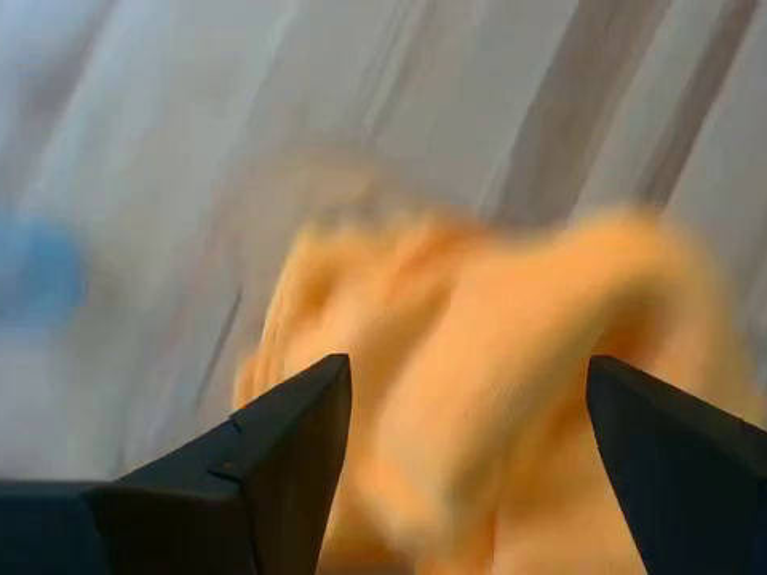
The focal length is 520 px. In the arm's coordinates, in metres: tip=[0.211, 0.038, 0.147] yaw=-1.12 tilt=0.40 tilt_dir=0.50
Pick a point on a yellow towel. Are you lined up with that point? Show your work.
Yellow towel: pixel (468, 313)
Where the gripper would land: (456, 343)
Gap right in the image ≈ 0.002 m
Gap up in the image ≈ 0.015 m
Image right, in the arm's axes = (cos(yaw), sin(yaw)) = (cos(-1.12), sin(-1.12)) = (0.436, -0.900)
Image up, in the arm's axes = (-sin(yaw), cos(yaw)) = (0.900, 0.436)
Move = gap right × image right + gap up × image up = 0.002 × (0.436, -0.900) + 0.015 × (0.900, 0.436) = (0.014, 0.005) m
Goal = tip + move = (0.211, 0.038) + (0.014, 0.005) = (0.225, 0.043) m
Distance to move = √(0.014² + 0.005²) = 0.015 m
Lined up (within 0.02 m)? 0.015 < 0.02, so yes
